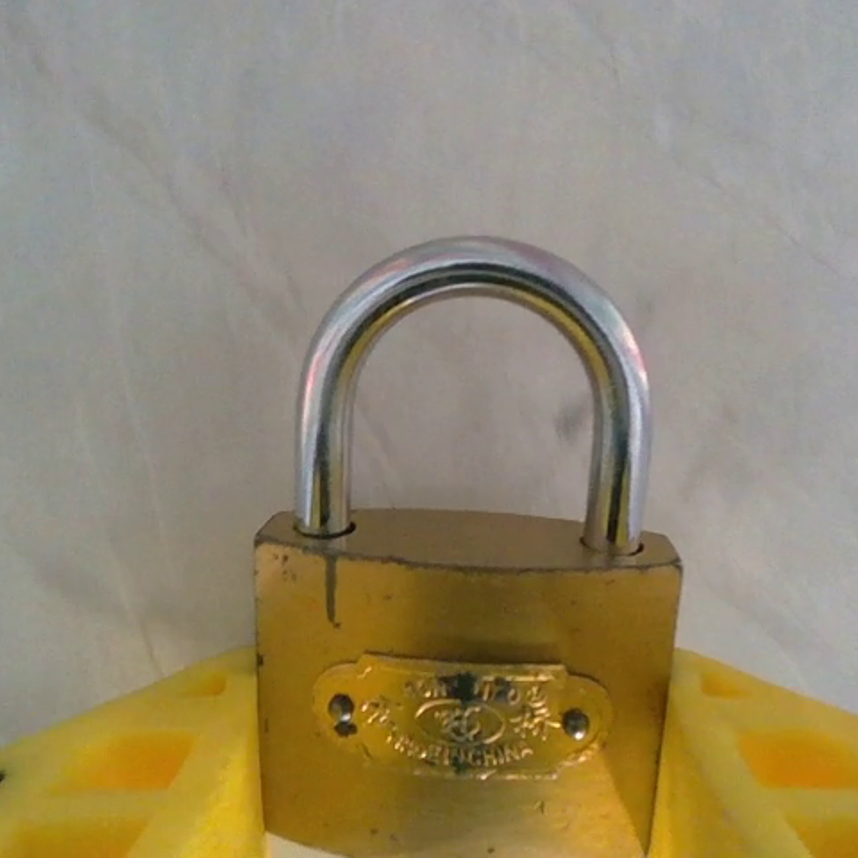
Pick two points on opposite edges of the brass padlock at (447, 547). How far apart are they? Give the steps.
True size ≈ 4.7 cm
Edges: (256, 547), (672, 547)
Size in the image = 672 − 256 = 416 px
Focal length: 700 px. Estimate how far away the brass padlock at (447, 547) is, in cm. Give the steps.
Distance = focal length × true size / size in the image = 700 × 4.7 / 416 = 7.9 cm
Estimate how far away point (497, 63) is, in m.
0.09
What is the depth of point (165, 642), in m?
0.09
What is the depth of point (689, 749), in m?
0.07
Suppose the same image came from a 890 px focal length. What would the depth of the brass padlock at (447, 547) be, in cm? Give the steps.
Distance = focal length × true size / size in the image = 890 × 4.7 / 416 = 10.1 cm
